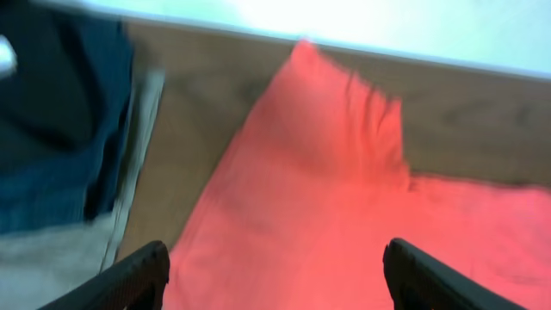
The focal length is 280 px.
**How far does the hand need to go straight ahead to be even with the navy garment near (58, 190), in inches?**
approx. 5.7 in

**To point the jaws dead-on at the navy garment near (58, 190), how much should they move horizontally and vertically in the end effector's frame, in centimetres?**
left 20.4 cm, down 7.0 cm

